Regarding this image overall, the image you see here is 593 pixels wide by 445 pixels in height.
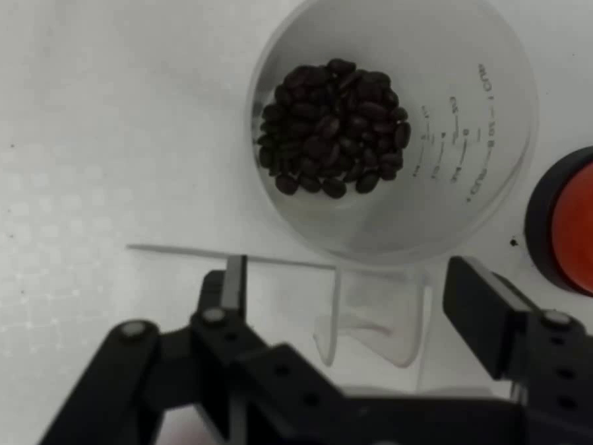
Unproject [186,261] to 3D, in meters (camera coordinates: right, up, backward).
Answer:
(-0.052, -0.018, -0.222)

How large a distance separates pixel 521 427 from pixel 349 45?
16.5 cm

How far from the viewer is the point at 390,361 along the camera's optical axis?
0.789 ft

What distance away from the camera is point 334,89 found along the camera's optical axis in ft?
0.663

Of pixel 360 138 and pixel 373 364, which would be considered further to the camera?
pixel 373 364

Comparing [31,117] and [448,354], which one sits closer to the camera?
[31,117]

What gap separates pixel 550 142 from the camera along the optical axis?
0.778 feet

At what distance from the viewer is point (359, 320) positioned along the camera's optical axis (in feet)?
0.773

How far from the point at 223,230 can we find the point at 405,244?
0.269 feet

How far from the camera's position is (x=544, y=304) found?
247mm

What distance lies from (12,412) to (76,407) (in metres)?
0.172

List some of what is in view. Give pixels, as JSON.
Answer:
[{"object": "clear measuring cup", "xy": [450, 123]}]

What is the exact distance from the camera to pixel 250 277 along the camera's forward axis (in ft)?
0.743

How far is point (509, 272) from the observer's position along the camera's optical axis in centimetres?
24.3

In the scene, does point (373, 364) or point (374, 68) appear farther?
point (373, 364)

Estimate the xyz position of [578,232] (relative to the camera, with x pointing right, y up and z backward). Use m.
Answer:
(0.119, -0.004, -0.217)

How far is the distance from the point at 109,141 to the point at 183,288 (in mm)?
75

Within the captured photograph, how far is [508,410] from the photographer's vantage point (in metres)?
0.092
